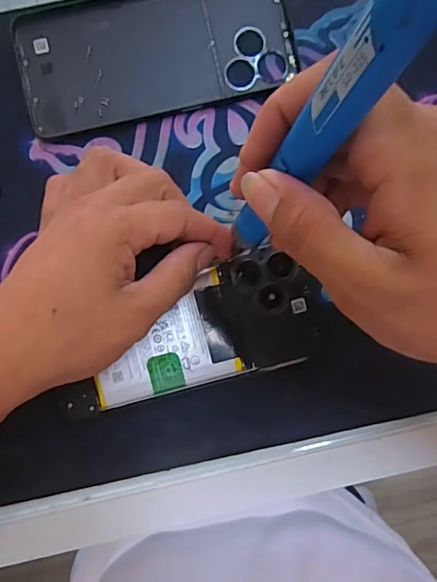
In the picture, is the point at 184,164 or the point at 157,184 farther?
the point at 184,164

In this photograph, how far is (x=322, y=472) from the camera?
30.2 centimetres

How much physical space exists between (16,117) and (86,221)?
121 millimetres

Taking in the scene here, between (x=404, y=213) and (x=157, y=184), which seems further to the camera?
(x=157, y=184)

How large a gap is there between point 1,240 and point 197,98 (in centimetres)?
14.8

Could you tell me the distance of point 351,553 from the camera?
269mm

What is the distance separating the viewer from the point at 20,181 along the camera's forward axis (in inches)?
11.91

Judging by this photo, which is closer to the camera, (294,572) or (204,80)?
(294,572)

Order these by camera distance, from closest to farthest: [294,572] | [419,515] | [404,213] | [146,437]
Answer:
[404,213], [294,572], [146,437], [419,515]

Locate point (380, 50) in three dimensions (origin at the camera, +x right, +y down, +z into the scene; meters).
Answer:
(0.042, -0.062, 0.143)

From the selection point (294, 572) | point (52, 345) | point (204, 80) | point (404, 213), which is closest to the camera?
point (404, 213)

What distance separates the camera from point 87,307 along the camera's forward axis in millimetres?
223

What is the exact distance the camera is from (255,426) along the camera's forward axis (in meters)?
0.299

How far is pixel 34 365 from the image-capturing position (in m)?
0.214

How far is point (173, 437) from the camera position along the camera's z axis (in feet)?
0.957

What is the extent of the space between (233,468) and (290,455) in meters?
0.038

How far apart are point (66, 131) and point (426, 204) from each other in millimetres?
224

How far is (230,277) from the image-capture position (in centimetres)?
30.0

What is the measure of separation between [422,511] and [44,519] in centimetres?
133.8

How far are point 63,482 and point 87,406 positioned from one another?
5.0 cm

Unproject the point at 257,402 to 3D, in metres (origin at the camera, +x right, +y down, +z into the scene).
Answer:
(0.023, 0.070, 0.298)

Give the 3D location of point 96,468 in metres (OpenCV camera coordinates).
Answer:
(-0.076, 0.110, 0.283)

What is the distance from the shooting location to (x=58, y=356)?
0.718ft
